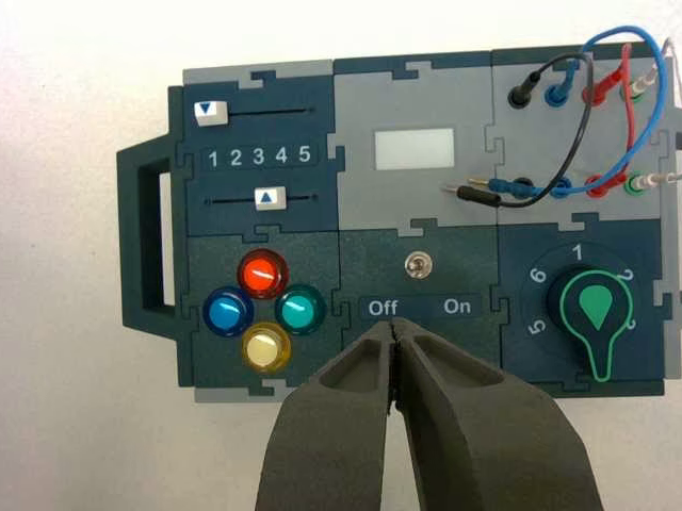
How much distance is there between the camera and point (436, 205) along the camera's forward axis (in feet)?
0.924

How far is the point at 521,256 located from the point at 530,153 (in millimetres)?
64

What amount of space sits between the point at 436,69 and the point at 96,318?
13.59 inches

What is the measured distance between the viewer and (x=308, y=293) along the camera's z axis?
0.288 metres

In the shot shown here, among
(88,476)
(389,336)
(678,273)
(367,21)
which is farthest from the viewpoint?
(88,476)

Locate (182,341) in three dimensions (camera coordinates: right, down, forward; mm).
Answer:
(-104, 57, 302)

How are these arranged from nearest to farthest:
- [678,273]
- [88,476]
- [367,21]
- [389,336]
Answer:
[389,336] < [678,273] < [367,21] < [88,476]

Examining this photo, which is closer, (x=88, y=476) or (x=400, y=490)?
(x=400, y=490)

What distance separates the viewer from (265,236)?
29.4 cm

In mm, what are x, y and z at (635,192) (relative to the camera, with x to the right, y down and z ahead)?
(179, -39, 266)

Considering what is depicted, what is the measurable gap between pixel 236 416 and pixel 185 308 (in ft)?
0.448

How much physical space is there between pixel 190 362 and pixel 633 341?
28.1 cm

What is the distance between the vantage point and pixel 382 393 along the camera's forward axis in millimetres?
87

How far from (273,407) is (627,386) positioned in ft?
0.871

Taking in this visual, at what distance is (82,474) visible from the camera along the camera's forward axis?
409mm

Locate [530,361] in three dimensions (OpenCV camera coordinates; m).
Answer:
(0.118, 0.066, 0.276)

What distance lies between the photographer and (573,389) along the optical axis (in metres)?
0.273

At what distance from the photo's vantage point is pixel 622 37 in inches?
13.35

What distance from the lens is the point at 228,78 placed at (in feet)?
0.970

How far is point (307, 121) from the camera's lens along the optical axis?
0.951ft

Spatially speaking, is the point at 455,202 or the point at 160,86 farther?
the point at 160,86

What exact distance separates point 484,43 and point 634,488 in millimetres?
381
